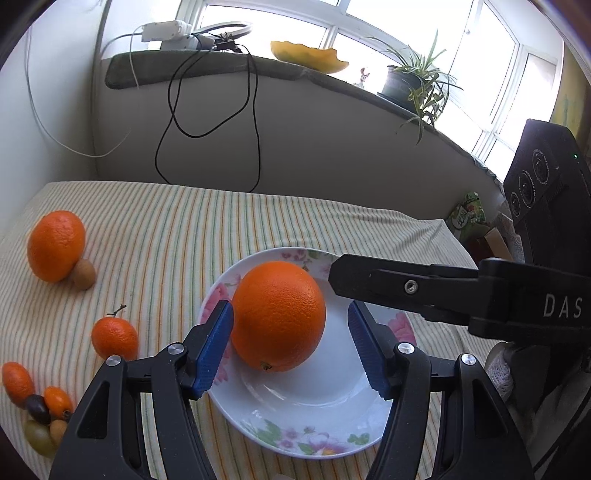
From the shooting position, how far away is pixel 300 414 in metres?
0.12

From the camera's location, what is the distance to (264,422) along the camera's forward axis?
10.2 centimetres

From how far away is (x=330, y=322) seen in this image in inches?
7.46

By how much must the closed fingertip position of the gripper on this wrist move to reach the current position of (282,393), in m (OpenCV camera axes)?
(-0.006, 0.070, 0.004)

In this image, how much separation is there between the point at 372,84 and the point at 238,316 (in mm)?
1317

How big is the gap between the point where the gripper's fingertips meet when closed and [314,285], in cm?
2.1

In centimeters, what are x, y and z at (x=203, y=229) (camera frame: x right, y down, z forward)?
(-9.5, -1.6, 23.2)

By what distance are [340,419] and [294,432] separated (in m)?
0.04

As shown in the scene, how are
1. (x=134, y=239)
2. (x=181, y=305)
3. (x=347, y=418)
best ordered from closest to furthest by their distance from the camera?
1. (x=347, y=418)
2. (x=181, y=305)
3. (x=134, y=239)

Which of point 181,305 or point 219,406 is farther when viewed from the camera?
point 181,305

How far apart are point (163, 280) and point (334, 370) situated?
0.537 feet

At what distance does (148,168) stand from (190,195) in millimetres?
257

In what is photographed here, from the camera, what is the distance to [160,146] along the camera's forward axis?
384 millimetres

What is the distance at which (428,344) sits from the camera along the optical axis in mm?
198

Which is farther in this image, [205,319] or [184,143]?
[184,143]

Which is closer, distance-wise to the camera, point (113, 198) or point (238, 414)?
point (238, 414)

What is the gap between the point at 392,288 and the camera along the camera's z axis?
0.235ft

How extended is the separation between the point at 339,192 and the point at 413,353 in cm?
54.6

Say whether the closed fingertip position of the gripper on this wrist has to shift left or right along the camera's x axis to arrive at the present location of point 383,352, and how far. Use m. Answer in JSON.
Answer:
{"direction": "right", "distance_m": 0.034}

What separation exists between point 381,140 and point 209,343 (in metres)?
0.56

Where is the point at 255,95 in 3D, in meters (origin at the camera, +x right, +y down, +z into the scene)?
(-0.067, -0.281, 0.357)

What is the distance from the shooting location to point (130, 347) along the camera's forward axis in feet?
0.36

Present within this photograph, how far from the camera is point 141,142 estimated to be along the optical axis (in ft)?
1.20

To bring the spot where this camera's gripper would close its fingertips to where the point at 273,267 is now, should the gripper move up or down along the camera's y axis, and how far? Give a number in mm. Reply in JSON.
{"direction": "up", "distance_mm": 20}

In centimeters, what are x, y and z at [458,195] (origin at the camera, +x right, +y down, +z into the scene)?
(62.2, -18.2, 65.5)

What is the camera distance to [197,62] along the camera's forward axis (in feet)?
0.95

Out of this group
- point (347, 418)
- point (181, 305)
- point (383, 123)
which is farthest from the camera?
point (383, 123)
